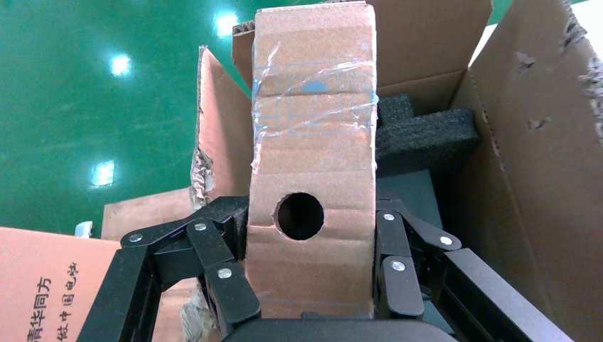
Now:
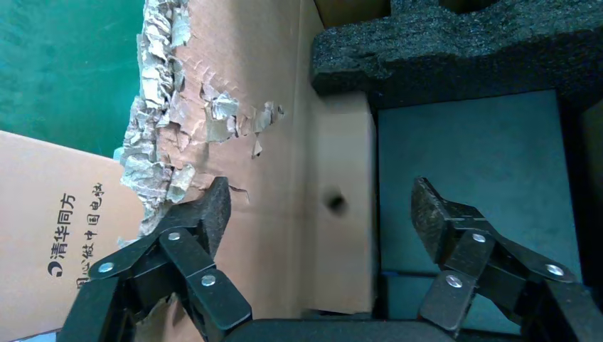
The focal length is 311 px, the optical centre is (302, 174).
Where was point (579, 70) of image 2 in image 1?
[434, 160]
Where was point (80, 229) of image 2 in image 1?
[55, 311]
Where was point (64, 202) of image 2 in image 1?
[40, 286]
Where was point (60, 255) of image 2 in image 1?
[36, 340]
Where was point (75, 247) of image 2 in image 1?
[50, 331]
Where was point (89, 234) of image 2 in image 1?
[64, 315]
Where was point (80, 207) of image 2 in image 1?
[56, 289]
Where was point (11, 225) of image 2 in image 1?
out of view
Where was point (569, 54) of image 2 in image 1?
[423, 154]
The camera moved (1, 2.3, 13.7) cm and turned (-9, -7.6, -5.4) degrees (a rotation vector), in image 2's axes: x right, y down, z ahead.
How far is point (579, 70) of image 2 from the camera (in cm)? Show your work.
Match in image 1: (434, 160)
Lens distortion: small
With the camera's turn undone = (434, 160) rotated by (9, 7.6, 5.4) degrees = (492, 123)
Shift in x = 492 − 579 = -87 px
Pixels from centre = 492 − 302 = 190 px
Depth = (focal length × move right − pixels from centre × move ahead) / shift = (311 × 1 − 190 × 13.7) / (-87) = (311 − 2603) / (-87) = -2292 / (-87) = 26.3 cm
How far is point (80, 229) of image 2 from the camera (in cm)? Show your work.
Match in image 1: (55, 311)
Lens distortion: small
With the camera's turn undone = (55, 311) rotated by (9, 7.6, 5.4) degrees = (118, 228)
Shift in x = 118 − 80 = 38 px
Pixels from centre = 118 − 302 = -184 px
Depth = (focal length × move right − pixels from centre × move ahead) / shift = (311 × 1 − (-184) × 13.7) / 38 = (311 − (-2520.8)) / 38 = 2831.8 / 38 = 74.5 cm
